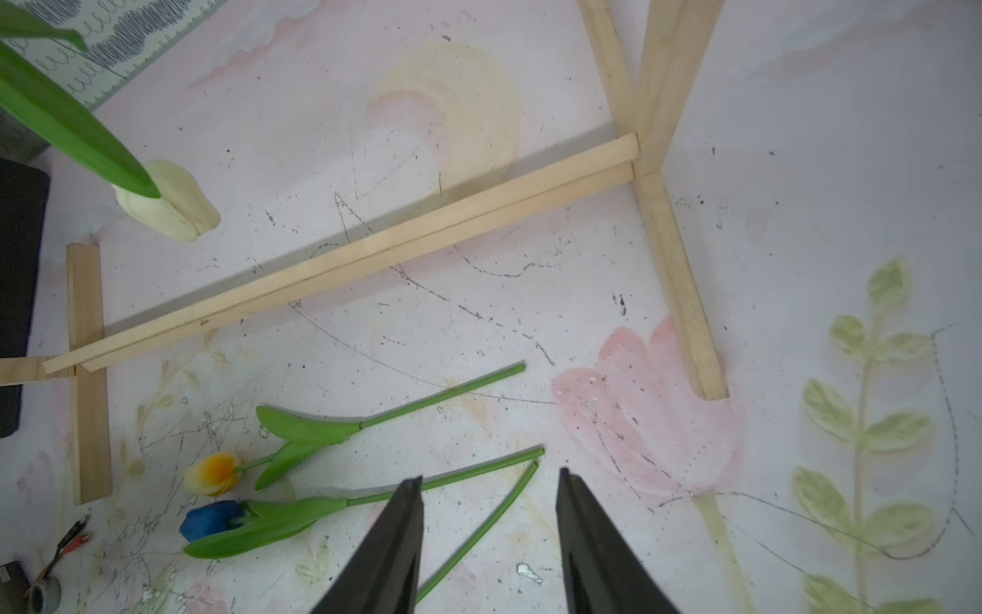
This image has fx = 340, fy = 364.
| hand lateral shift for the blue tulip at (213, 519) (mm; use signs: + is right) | -226 |
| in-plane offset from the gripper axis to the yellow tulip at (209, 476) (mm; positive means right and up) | -234, -165 |
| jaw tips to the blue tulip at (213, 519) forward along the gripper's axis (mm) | 113 |
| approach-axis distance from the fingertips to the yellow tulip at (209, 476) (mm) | 132 |
